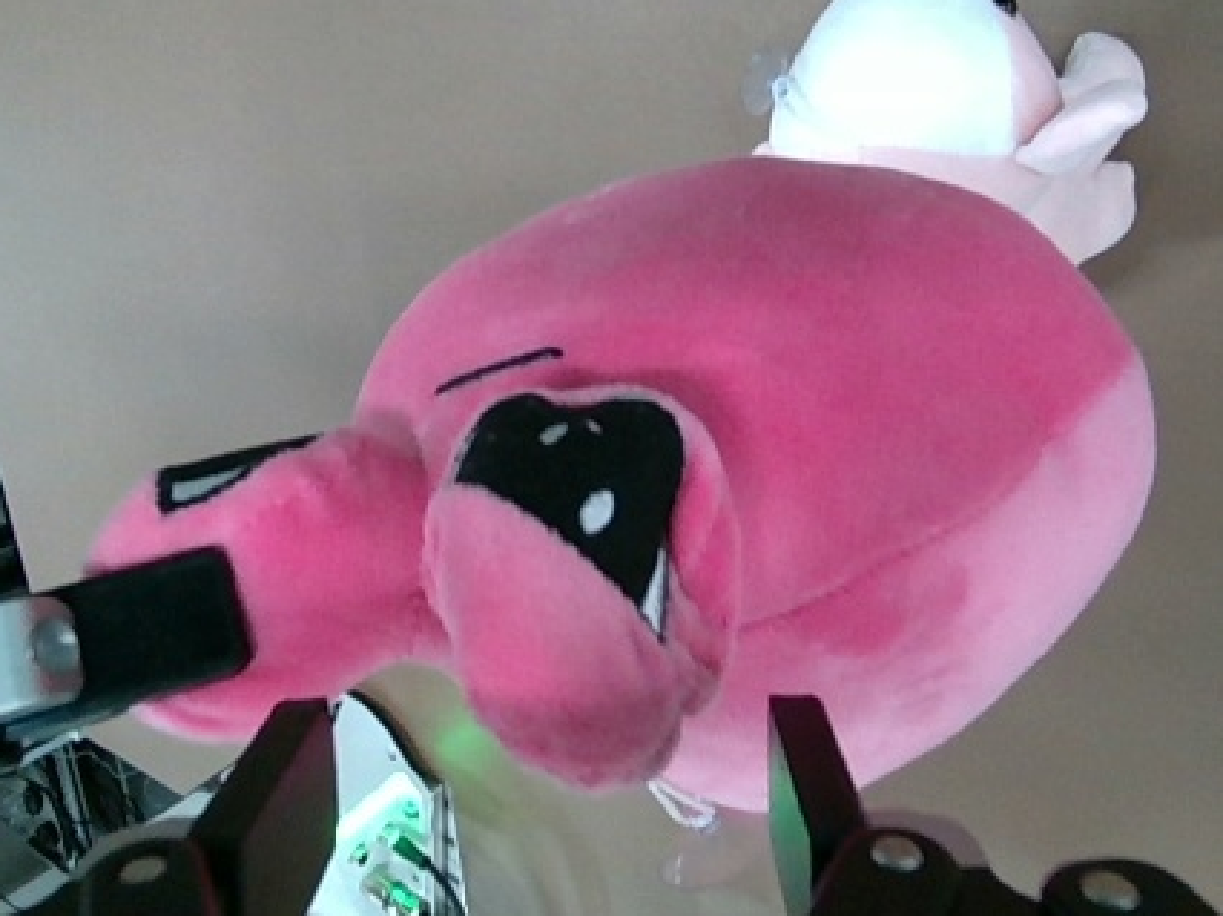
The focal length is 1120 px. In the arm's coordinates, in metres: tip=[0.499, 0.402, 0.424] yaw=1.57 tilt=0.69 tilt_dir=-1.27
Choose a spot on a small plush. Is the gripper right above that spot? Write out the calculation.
Small plush: at (750, 426)
Spot straight below the gripper: (548, 742)
Offset right in the picture: about 0.012 m
Offset up in the picture: about 0.042 m
Picture right, in the arm's axes = (cos(yaw), sin(yaw)) = (cos(1.57), sin(1.57)) = (0.001, 1.000)
Picture up, in the arm's axes = (-sin(yaw), cos(yaw)) = (-1.000, 0.001)
Move = offset right * picture right + offset up * picture up = 0.012 * (0.001, 1.000) + 0.042 * (-1.000, 0.001) = (-0.042, 0.012) m
Target = tip + move = (0.499, 0.402) + (-0.042, 0.012) = (0.457, 0.414) m
Distance to move = sqrt((-0.042)^2 + 0.012^2) = 0.044 m
Lined up (within 0.02 m)? 0.044 >= 0.02, so no
